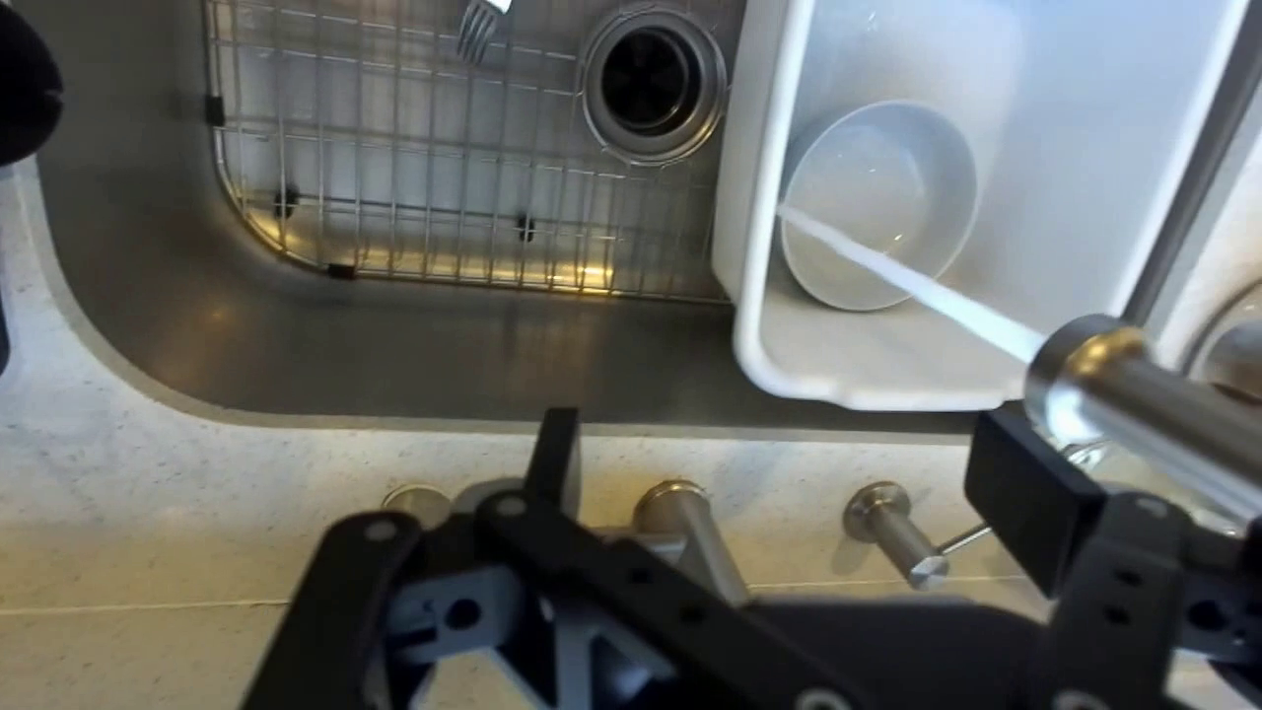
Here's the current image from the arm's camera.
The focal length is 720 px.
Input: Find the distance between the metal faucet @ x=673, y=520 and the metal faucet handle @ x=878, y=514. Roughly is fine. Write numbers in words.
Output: seventeen centimetres
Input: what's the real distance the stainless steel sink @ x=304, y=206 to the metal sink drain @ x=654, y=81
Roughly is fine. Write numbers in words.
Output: thirty-one centimetres
